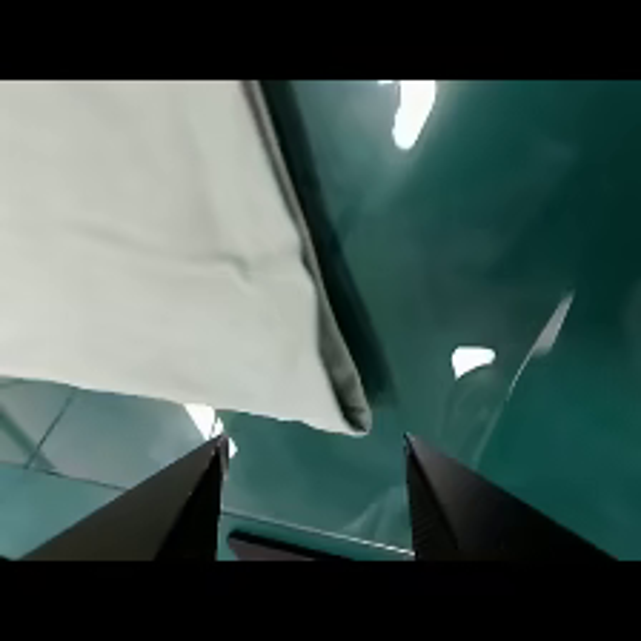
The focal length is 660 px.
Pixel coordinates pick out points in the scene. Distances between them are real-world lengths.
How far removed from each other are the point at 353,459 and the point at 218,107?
136mm

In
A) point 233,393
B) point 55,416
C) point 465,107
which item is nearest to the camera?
point 465,107

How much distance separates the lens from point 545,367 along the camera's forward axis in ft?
0.576

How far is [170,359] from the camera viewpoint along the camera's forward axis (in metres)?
0.240

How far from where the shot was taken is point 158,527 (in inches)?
4.66

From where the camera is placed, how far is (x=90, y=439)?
0.328 meters

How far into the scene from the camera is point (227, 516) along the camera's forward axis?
320mm

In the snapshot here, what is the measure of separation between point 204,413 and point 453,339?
117 millimetres

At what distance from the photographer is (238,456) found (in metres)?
0.276

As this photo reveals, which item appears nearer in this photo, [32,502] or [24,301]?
[24,301]

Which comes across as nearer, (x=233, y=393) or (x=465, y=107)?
(x=465, y=107)

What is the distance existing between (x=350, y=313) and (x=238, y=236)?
1.55 inches

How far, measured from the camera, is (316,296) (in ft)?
0.617

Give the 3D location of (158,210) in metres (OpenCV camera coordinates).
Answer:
(-0.035, -0.042, 0.190)

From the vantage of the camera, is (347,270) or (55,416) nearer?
(347,270)

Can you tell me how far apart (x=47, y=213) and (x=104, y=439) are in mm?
140

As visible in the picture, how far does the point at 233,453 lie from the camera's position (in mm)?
277

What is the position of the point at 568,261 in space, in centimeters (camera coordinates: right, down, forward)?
(6.7, -2.2, 15.2)

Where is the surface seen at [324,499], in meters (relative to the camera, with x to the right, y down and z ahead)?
(0.019, 0.059, 0.269)

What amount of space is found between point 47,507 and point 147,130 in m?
0.327

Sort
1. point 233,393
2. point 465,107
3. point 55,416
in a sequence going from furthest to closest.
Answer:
point 55,416, point 233,393, point 465,107

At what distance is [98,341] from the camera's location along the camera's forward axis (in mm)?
253

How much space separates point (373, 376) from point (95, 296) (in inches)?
4.01
